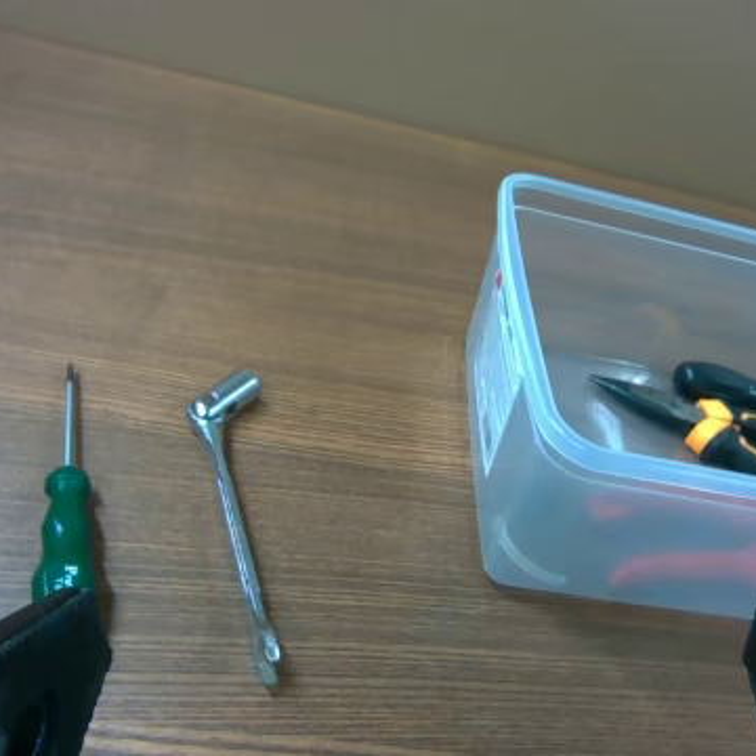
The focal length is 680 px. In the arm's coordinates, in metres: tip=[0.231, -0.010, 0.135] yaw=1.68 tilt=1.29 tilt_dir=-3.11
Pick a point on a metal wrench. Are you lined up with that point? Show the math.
Metal wrench: pixel (217, 406)
Going straight down, the gripper lands: below the picture
Gap right in the picture ≈ -0.059 m
Gap up in the picture ≈ 0.161 m
Picture right, in the arm's axes = (cos(yaw), sin(yaw)) = (cos(1.68), sin(1.68)) = (-0.109, 0.994)
Picture up, in the arm's axes = (-sin(yaw), cos(yaw)) = (-0.994, -0.109)
Move = gap right × picture right + gap up × picture up = -0.059 × (-0.109, 0.994) + 0.161 × (-0.994, -0.109) = (-0.154, -0.076) m
New position = tip + move = (0.231, -0.010) + (-0.154, -0.076) = (0.077, -0.086) m
Distance to move = √((-0.154)² + (-0.076)²) = 0.172 m
Lined up (within 0.02 m)? 0.172 ≥ 0.02, so no
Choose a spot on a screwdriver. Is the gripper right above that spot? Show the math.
Screwdriver: pixel (704, 379)
Going straight down, the gripper lands: below the picture
Gap right in the picture ≈ 0.194 m
Gap up in the picture ≈ 0.238 m
Picture right, in the arm's axes = (cos(yaw), sin(yaw)) = (cos(1.68), sin(1.68)) = (-0.109, 0.994)
Picture up, in the arm's axes = (-sin(yaw), cos(yaw)) = (-0.994, -0.109)
Move = gap right × picture right + gap up × picture up = 0.194 × (-0.109, 0.994) + 0.238 × (-0.994, -0.109) = (-0.258, 0.167) m
New position = tip + move = (0.231, -0.010) + (-0.258, 0.167) = (-0.027, 0.157) m
Distance to move = √((-0.258)² + 0.167²) = 0.307 m
Lined up (within 0.02 m)? 0.307 ≥ 0.02, so no
